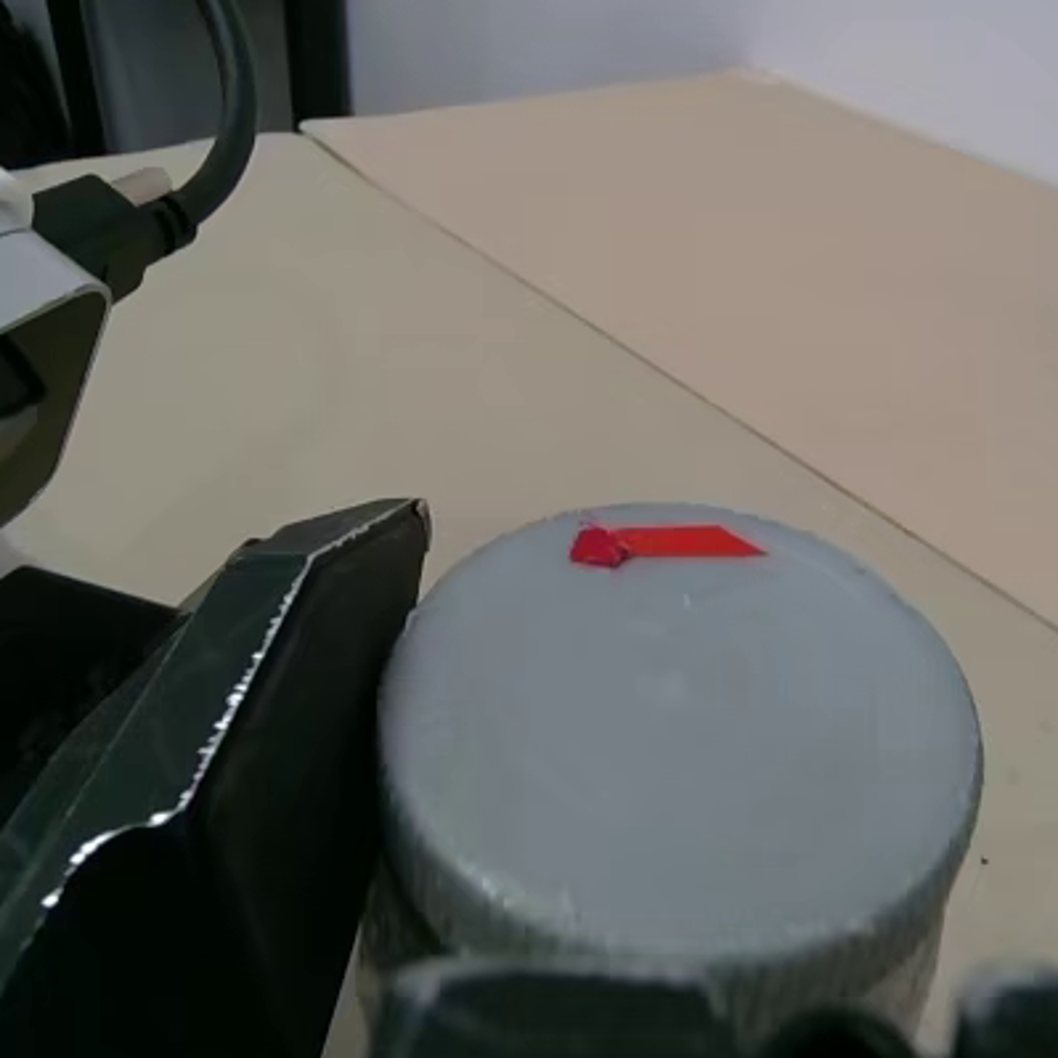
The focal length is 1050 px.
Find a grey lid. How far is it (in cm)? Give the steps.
Location: (674, 725)
Endpoints: (379, 712), (976, 812)
Size in pixels = sqrt((976 - 379)^2 + (812 - 712)^2) = 605 px
Actual size: about 4.3 cm
Depth = focal length * actual size / size in pixels = 1050 * 4.3 / 605 = 7.5 cm
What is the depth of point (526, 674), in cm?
7.6
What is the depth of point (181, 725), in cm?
6.0
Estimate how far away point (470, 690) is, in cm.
7.5
